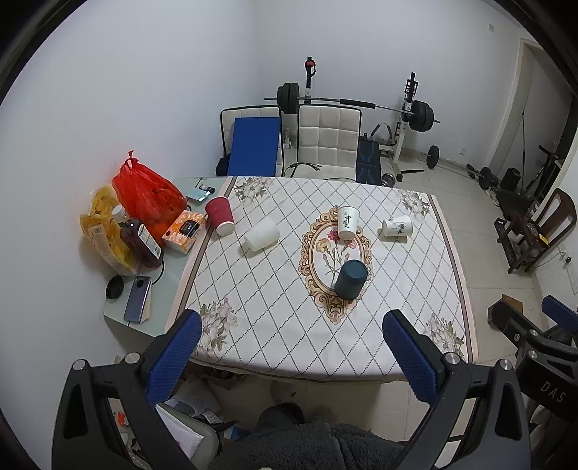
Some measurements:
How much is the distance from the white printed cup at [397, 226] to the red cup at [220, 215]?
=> 55.0 centimetres
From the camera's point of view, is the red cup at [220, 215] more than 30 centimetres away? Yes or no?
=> yes
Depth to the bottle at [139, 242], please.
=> 53.3 centimetres
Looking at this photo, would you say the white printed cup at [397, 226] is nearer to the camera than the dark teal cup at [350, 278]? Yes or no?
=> no
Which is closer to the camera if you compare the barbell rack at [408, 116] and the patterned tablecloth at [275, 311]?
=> the patterned tablecloth
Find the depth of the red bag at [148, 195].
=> 60.7 centimetres
